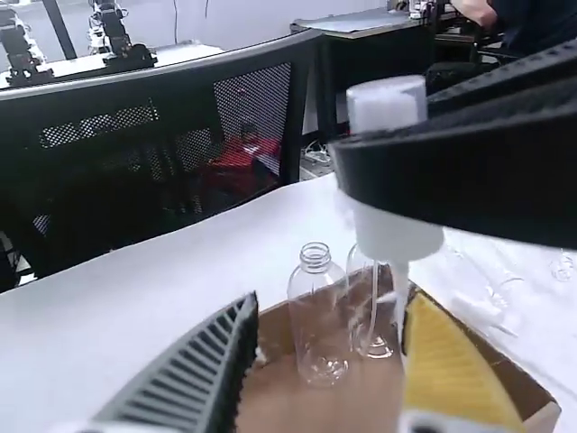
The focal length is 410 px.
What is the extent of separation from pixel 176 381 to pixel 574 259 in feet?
1.262

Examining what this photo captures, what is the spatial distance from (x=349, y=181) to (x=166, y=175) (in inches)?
23.73

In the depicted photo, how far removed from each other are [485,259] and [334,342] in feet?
0.551

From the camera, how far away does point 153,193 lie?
65.3 centimetres

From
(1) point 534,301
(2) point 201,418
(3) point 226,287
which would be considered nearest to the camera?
(2) point 201,418

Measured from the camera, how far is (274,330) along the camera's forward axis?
31.1 centimetres

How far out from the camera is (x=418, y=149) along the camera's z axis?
6.4 centimetres

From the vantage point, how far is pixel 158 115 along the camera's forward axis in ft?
1.897

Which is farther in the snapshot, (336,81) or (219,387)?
(336,81)

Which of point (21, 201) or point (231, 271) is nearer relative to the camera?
point (231, 271)

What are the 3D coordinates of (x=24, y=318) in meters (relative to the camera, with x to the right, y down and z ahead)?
(-0.265, 0.105, 0.409)

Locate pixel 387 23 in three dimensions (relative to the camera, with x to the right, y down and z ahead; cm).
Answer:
(51.5, -100.5, 214.0)

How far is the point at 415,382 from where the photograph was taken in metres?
0.091

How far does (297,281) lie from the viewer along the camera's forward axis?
26.5 cm

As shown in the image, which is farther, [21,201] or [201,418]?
[21,201]

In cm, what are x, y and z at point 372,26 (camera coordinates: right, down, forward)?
(42.9, -96.3, 209.1)

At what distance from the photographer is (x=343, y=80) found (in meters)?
2.290

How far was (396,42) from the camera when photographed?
227.1 cm

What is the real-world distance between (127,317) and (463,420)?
0.370 meters

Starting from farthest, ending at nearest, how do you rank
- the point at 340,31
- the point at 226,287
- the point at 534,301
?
1. the point at 340,31
2. the point at 226,287
3. the point at 534,301

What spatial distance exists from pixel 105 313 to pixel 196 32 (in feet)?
7.234

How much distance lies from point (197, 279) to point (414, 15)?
2212 mm

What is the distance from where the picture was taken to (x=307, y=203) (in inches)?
20.04
